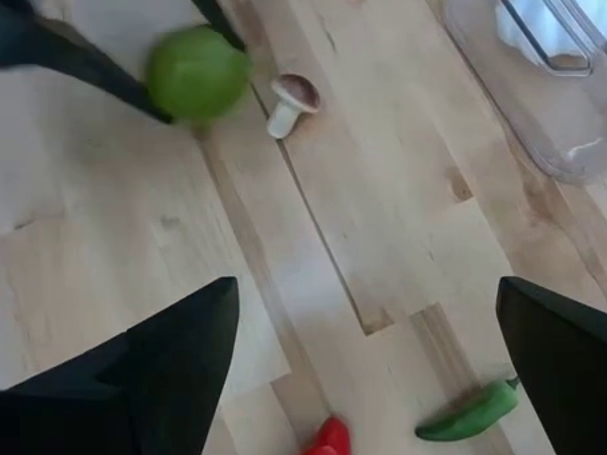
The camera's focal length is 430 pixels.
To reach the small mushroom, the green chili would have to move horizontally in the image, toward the left.
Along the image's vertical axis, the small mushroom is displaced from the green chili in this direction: up.
